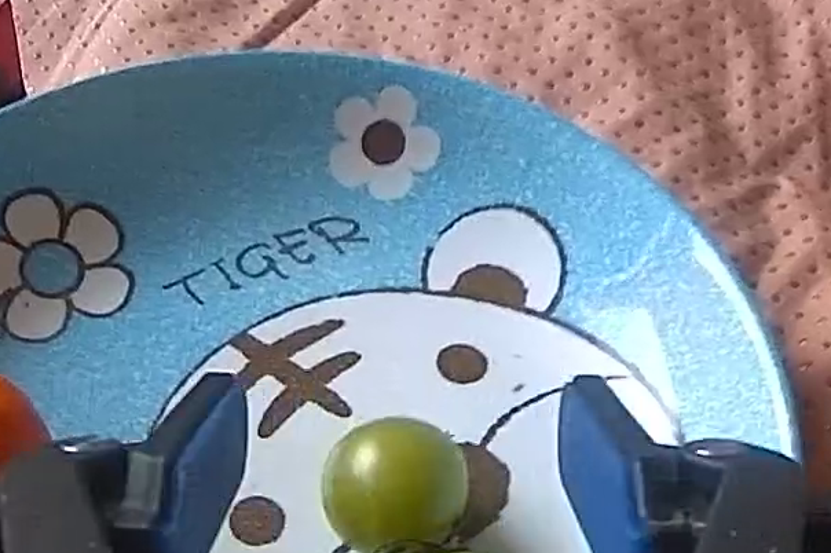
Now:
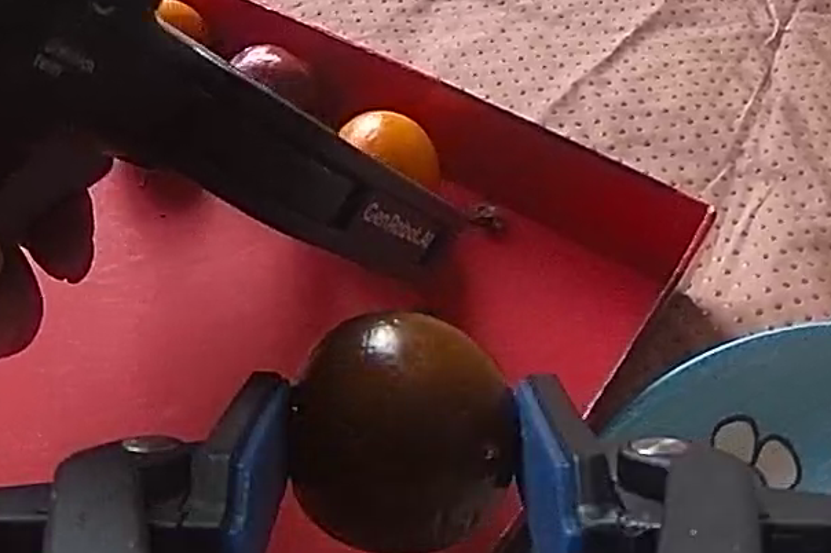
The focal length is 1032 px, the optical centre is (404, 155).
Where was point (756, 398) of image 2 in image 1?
[49, 166]
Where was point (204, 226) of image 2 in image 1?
out of view
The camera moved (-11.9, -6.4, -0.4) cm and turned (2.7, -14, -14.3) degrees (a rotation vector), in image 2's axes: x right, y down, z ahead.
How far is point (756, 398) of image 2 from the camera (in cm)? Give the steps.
Same point in image 1: (49, 166)
Lens distortion: too large to triangulate
Depth ≈ 25.5 cm
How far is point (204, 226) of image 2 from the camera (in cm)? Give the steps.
Same point in image 1: out of view, so can't triangulate
Depth ≈ 31.1 cm
